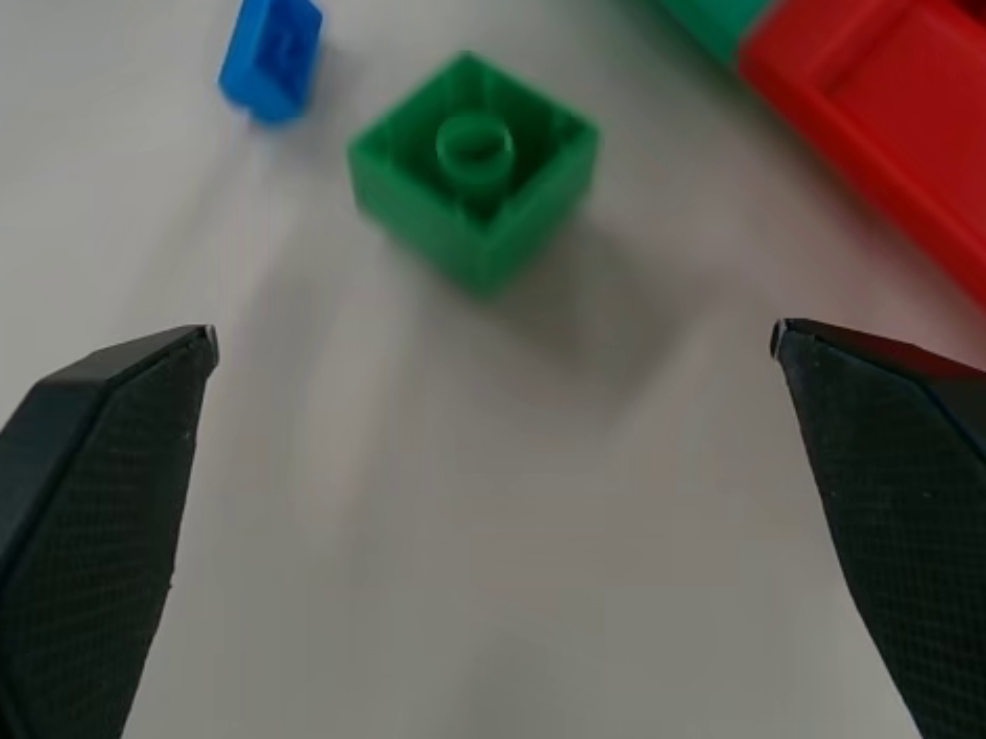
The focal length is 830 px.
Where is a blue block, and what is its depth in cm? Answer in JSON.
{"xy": [269, 70], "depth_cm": 17.1}
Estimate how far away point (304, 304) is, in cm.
16.3
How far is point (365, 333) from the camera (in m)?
0.16
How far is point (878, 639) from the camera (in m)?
0.08
